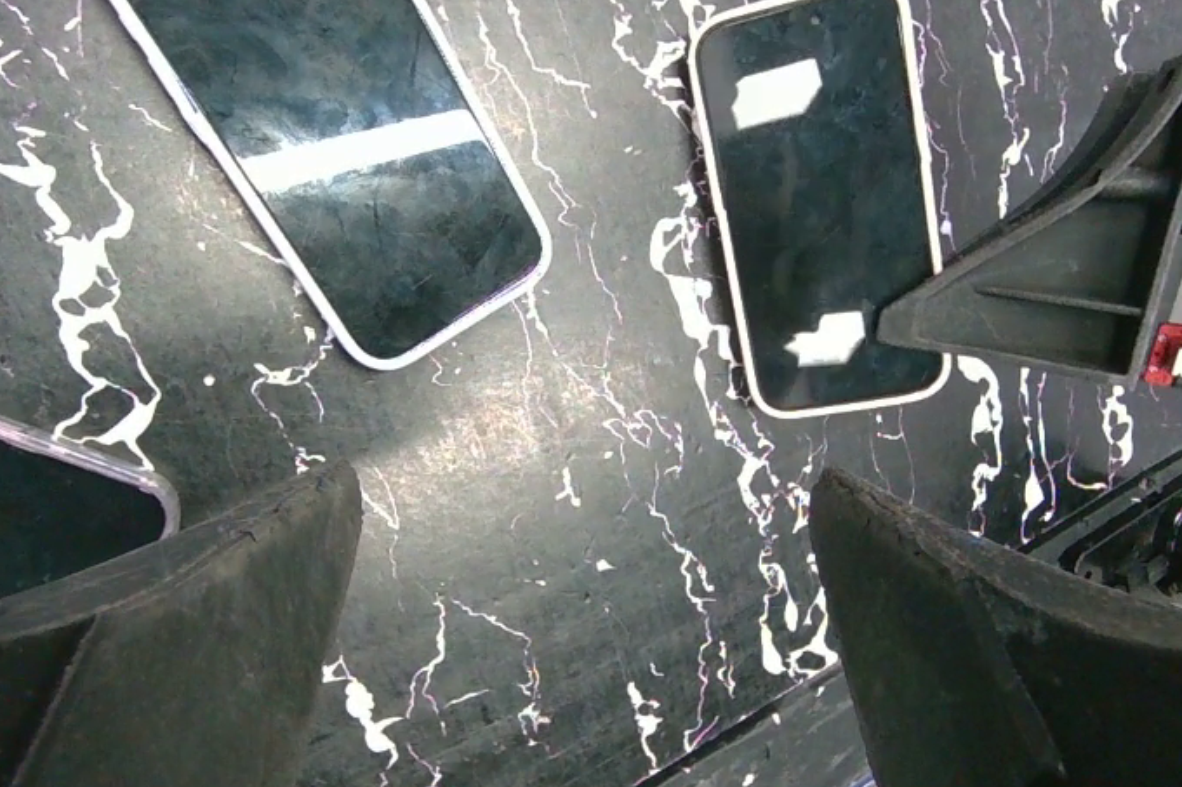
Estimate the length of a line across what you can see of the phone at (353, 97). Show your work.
Real span ≈ 7.5 cm
Opposite edges: (229, 178), (442, 40)
Span in pixels = √((442 − 229)² + (178 − 40)²) = 254 px
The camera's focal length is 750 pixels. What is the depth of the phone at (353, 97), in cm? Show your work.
Distance = focal length × real span ÷ span in pixels = 750 × 7.5 ÷ 254 = 22.1 cm
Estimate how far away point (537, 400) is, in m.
0.267
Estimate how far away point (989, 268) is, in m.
0.249
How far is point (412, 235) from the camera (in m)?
0.230
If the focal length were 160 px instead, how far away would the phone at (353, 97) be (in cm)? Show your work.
Distance = focal length × real span ÷ span in pixels = 160 × 7.5 ÷ 254 = 4.7 cm
